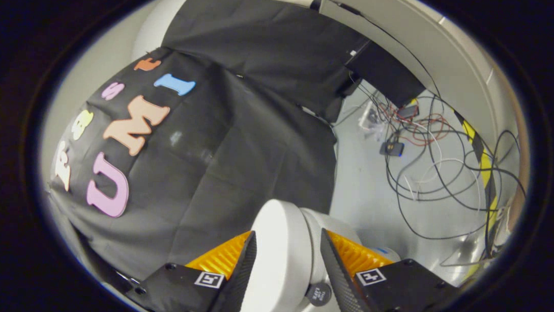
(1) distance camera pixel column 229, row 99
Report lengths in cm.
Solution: 88.2 centimeters
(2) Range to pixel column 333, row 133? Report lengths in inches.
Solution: 40.0 inches
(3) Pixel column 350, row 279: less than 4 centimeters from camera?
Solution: no
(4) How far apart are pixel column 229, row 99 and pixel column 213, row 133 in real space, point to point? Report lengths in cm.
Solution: 27.4 centimeters
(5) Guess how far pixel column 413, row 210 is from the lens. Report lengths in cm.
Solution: 33.5 centimeters
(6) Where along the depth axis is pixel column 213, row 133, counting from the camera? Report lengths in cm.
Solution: 75.9 centimeters
